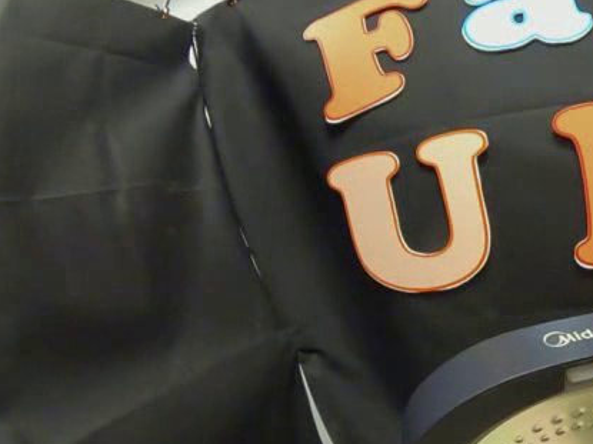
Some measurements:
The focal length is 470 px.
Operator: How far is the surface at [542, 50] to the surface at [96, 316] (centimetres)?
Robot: 87.8
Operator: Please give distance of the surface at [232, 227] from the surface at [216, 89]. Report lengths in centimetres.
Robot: 42.1
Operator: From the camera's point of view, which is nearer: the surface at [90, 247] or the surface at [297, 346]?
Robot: surface at [90, 247]
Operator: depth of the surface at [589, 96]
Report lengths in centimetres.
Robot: 62.1
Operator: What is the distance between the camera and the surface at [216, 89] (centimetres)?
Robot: 114.7
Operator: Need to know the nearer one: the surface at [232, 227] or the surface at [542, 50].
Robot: surface at [542, 50]
